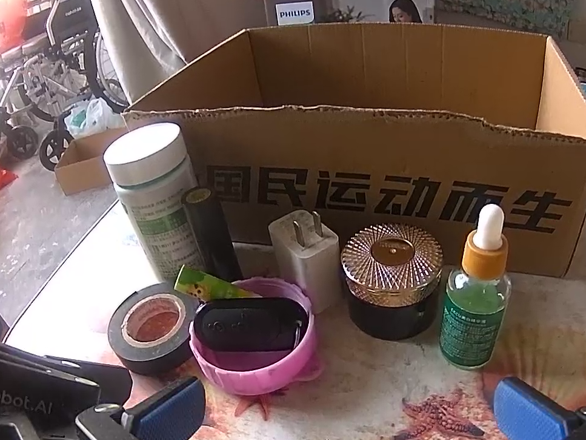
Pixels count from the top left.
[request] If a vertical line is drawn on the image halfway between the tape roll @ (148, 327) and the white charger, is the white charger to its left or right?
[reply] right
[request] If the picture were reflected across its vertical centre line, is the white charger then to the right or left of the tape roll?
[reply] left
